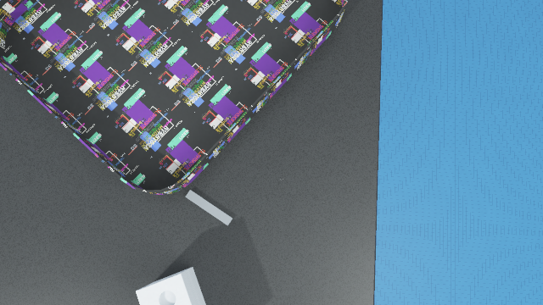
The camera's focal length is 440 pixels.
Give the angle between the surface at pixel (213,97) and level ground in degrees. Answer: 0
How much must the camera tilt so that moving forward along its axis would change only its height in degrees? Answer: 9
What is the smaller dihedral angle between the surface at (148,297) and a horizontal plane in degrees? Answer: 0
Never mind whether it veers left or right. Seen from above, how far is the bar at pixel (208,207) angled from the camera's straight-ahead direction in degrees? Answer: 59
